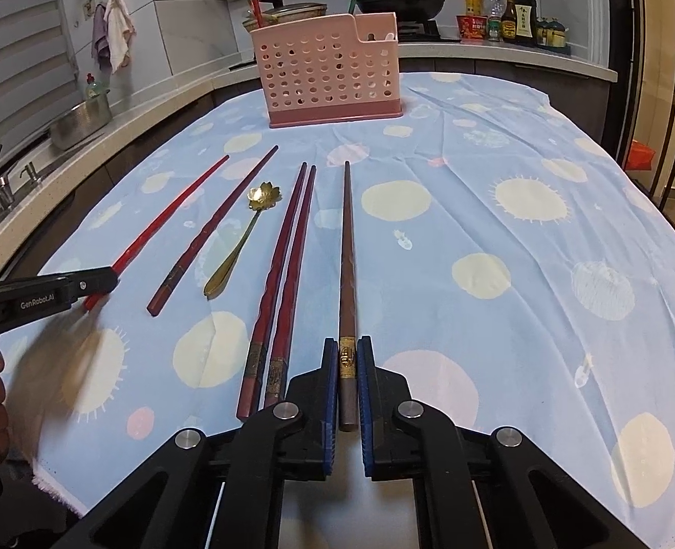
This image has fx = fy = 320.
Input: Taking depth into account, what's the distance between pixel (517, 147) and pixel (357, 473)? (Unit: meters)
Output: 0.326 meters.
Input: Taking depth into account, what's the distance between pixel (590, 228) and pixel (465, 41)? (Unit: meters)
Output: 0.962 meters.
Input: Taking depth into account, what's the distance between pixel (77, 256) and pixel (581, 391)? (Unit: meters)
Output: 0.423 meters.
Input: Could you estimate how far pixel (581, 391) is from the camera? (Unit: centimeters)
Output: 10.4 centimeters.
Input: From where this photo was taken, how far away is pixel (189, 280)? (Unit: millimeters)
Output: 196 millimeters.
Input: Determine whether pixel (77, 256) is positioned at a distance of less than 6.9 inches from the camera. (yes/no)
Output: No.
